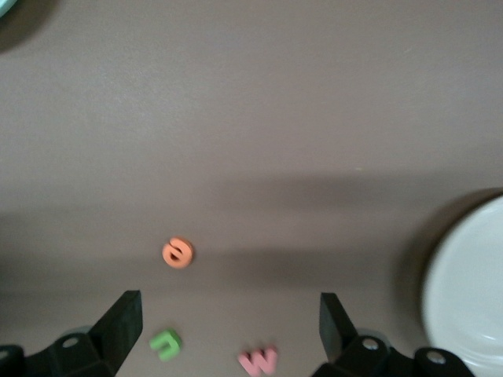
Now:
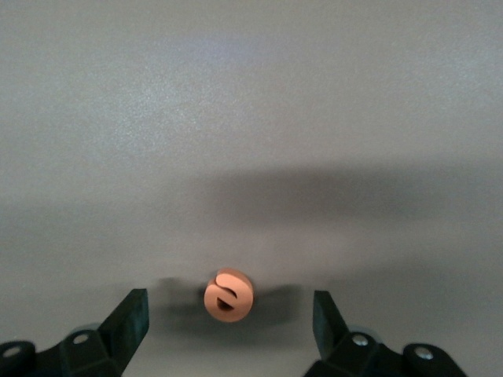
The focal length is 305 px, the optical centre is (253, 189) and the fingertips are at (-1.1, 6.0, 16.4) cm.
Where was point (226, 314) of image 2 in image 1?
[175, 262]
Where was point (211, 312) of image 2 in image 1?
[166, 260]
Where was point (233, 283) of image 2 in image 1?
[180, 244]
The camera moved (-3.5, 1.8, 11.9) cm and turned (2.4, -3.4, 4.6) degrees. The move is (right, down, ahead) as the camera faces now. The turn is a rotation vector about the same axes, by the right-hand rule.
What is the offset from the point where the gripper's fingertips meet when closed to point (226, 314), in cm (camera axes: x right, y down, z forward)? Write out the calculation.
In image 1: (175, 262)
Lens distortion: small
Corrected for the turn = (175, 262) rotated by (-2.4, 3.4, -4.6) degrees = (200, 280)
Disparity in y = 280 - 314 = -34 px
Pixels from centre = 280 - 189 = 91 px
Depth = (focal length * move down - pixels from centre * move ahead) / disparity = (305 * 1.8 - 91 * 11.9) / (-34) = (549 - 1082.9) / (-34) = -533.9 / (-34) = 15.7 cm
Right of the camera = (x - centre x) * depth / focal length = (226 - 253) * 15.7 / 305 = -1.4 cm
Down from the camera = (y - centre y) * depth / focal length = (314 - 189) * 15.7 / 305 = 6.4 cm
From the fingertips = (right, down, depth) - fingertips = (-1.4, 6.4, 15.7) - (-1.1, 6.0, 16.4) = (-0.3, 0.4, -0.7) cm
Between the fingers? yes
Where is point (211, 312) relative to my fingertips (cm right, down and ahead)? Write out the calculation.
In image 1: (166, 260)
Lens distortion: small, but the shift is too small to rely on once the turn is undone
Depth: about 15.8 cm
Right of the camera = (x - centre x) * depth / focal length = (211 - 253) * 15.8 / 305 = -2.2 cm
Down from the camera = (y - centre y) * depth / focal length = (312 - 189) * 15.8 / 305 = 6.4 cm
From the fingertips = (right, down, depth) - fingertips = (-2.2, 6.4, 15.8) - (-1.1, 6.0, 16.4) = (-1.1, 0.4, -0.6) cm
Between the fingers? yes
